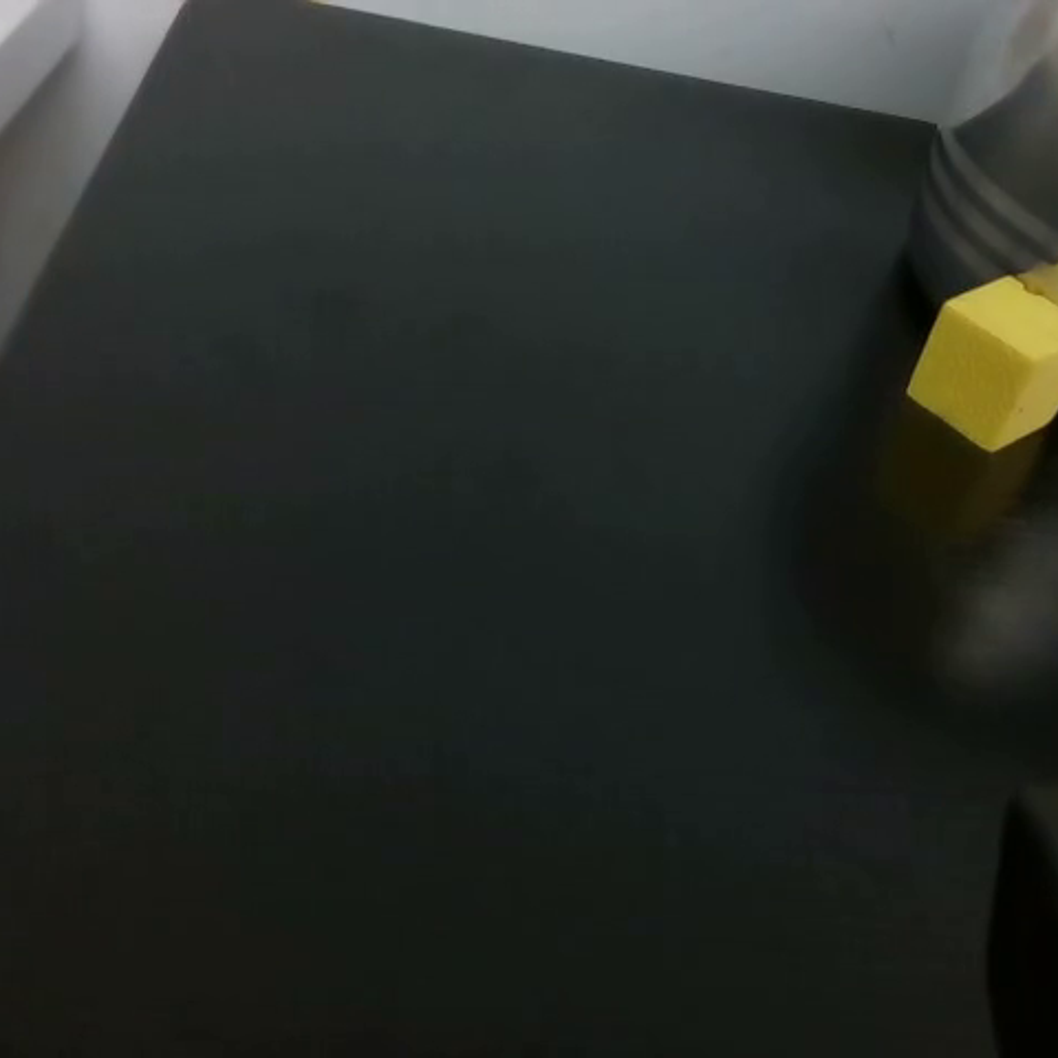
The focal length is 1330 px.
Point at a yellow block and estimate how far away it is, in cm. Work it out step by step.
Position in the image: (1006, 353)
Edges: (957, 429), (1040, 297)
Size in the image = sqrt((1040 - 957)**2 + (429 - 297)**2) = 156 px
Real size ~ 5.1 cm
Distance = focal length * real size / size in the image = 1330 * 5.1 / 156 = 43.5 cm
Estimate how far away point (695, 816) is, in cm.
29.4
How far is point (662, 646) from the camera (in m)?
0.33
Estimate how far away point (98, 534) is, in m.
0.33
